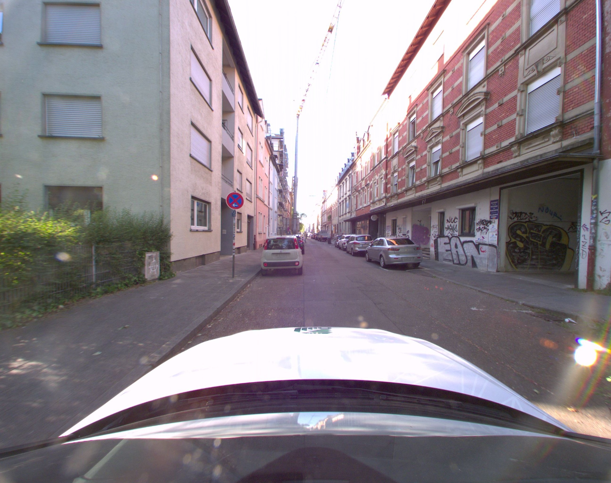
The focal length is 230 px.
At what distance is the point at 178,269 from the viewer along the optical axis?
788cm

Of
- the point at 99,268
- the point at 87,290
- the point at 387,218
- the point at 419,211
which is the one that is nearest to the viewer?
the point at 87,290

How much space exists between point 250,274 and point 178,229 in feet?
9.31

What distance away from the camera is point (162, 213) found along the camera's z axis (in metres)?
7.25

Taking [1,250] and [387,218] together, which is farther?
[387,218]

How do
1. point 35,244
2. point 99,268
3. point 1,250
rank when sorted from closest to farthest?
point 1,250 → point 35,244 → point 99,268

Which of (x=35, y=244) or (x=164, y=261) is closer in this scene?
(x=35, y=244)

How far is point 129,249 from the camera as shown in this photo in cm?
589

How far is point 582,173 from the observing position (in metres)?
6.32

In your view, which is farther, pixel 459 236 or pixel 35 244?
pixel 459 236

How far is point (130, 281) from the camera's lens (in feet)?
18.7

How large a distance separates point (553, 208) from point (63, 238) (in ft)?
49.3

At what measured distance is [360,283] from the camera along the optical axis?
724 centimetres

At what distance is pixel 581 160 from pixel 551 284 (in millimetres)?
3519

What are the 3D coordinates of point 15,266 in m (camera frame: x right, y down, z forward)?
(-4.42, 0.39, 3.43)

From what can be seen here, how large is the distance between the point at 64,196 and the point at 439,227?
638 inches

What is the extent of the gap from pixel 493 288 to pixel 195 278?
9.16 meters

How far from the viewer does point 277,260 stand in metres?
8.55

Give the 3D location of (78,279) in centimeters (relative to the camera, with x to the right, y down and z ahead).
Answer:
(-450, 75, 445)

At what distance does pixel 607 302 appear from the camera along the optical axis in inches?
202

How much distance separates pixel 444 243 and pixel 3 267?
15.0m

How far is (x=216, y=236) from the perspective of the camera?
11350mm

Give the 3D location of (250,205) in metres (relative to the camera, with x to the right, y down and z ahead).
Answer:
(-4.90, -2.85, 18.95)
